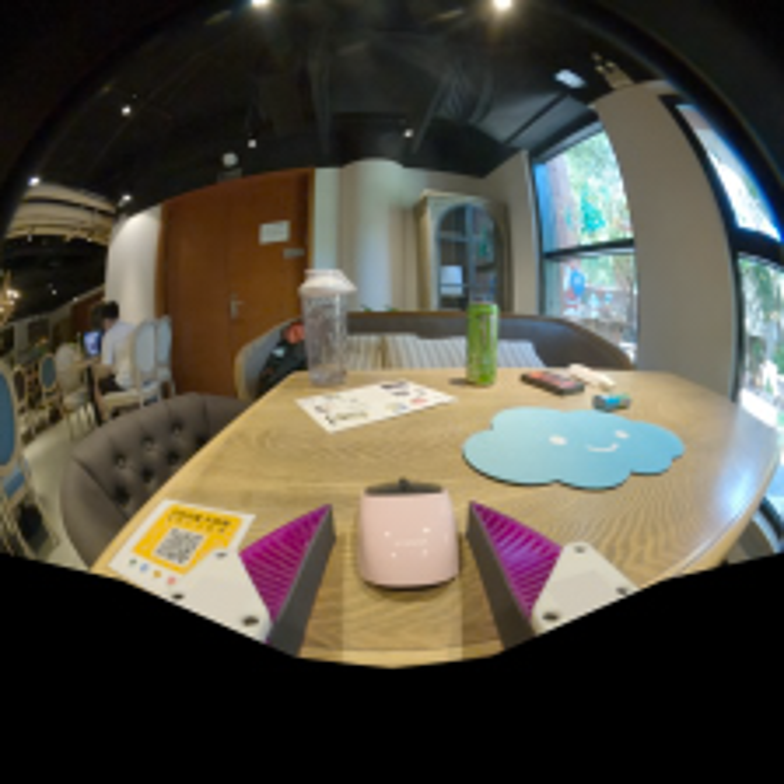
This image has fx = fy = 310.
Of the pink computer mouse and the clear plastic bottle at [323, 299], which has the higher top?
clear plastic bottle
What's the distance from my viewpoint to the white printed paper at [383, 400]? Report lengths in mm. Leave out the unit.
476
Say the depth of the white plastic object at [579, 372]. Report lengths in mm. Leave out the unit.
603
